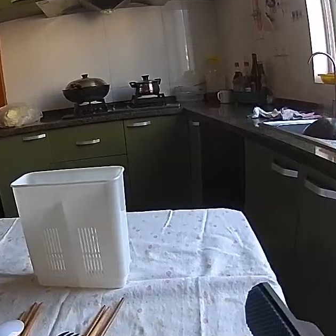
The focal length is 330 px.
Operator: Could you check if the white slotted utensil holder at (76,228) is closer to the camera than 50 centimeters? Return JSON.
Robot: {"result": true}
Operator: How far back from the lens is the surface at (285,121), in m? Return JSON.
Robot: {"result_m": 1.206}
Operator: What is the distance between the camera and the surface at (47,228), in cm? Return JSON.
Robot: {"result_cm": 39.9}
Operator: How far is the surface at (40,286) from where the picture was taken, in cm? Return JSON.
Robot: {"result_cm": 42.6}
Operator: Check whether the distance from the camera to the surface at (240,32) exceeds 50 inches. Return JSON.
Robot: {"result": true}
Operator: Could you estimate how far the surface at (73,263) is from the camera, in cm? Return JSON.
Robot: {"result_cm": 41.3}
